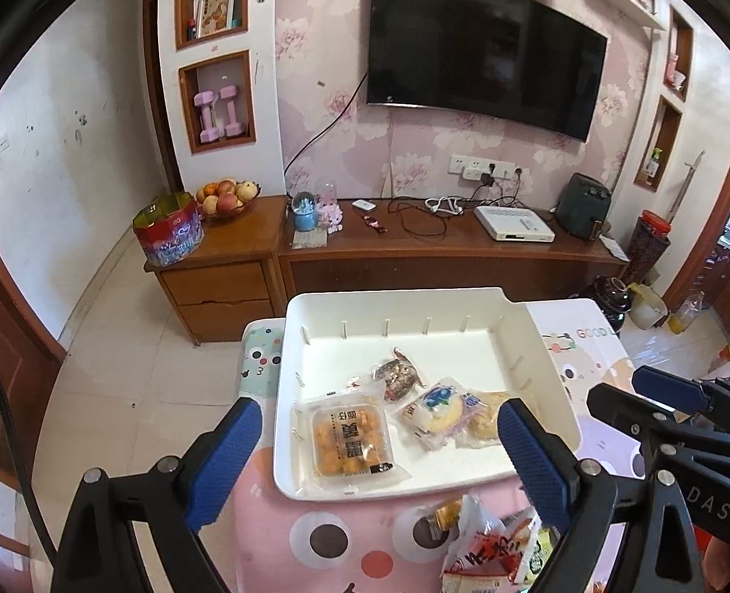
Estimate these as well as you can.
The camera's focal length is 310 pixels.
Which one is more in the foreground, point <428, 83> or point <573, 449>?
Point <573, 449>
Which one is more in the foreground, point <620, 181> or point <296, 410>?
Point <296, 410>
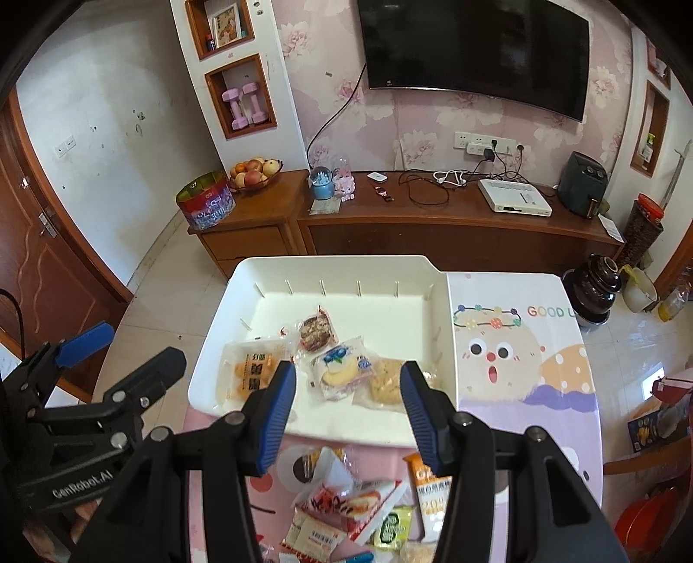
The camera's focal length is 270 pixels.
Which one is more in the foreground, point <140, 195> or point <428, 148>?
Point <428, 148>
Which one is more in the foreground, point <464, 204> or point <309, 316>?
Point <309, 316>
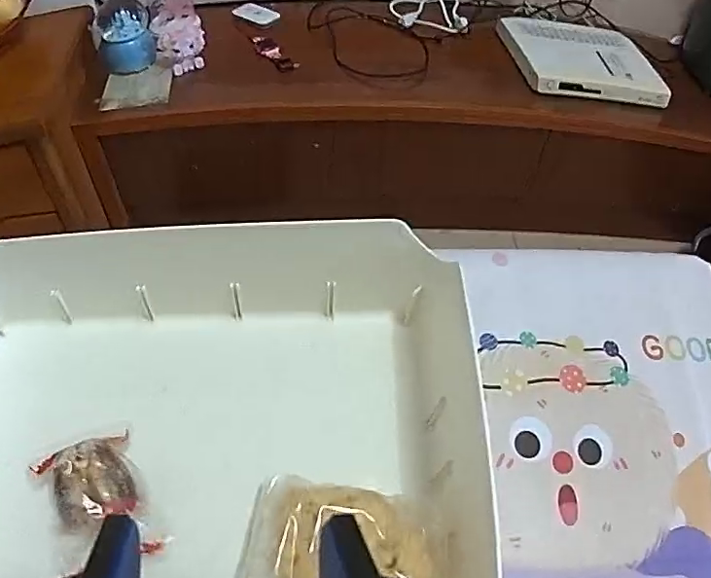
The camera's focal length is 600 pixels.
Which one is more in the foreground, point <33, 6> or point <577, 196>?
Point <33, 6>
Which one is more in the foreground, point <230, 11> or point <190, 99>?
Point <190, 99>
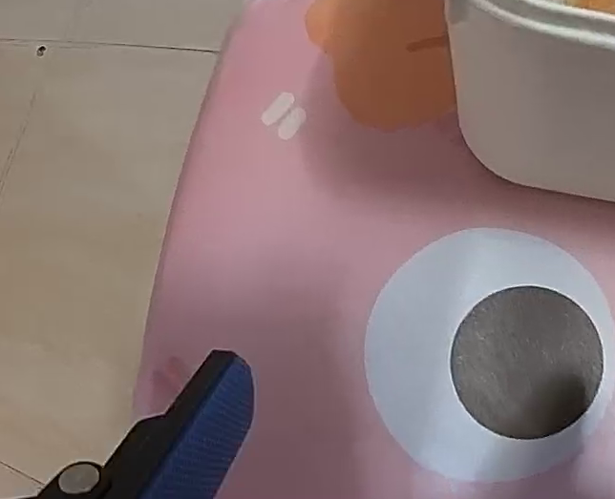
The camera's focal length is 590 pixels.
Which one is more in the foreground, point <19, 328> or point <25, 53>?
Point <19, 328>
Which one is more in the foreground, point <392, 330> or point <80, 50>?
Point <392, 330>
